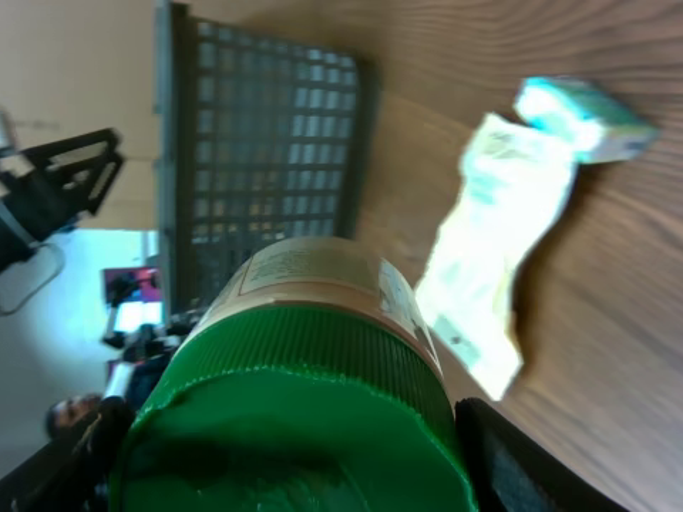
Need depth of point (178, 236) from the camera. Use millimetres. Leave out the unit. 570
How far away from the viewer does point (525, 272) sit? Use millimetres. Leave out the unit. 407
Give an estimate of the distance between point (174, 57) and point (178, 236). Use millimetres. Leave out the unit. 212
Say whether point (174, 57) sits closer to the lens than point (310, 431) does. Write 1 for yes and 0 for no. 0
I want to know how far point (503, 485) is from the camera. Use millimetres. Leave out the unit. 76
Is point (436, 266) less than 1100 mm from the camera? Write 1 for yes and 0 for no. 1
